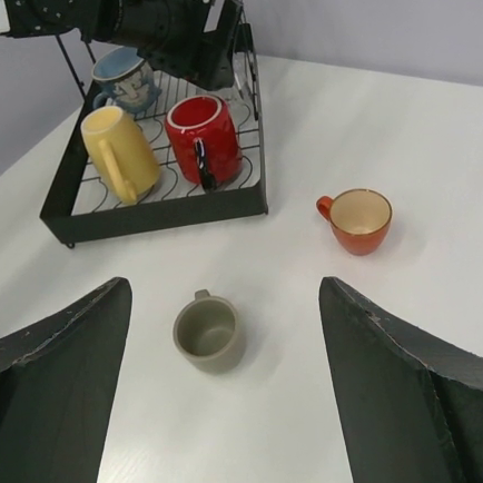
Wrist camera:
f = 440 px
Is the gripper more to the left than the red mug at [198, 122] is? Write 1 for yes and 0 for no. 0
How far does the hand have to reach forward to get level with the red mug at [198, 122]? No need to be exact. 0.36 m forward.
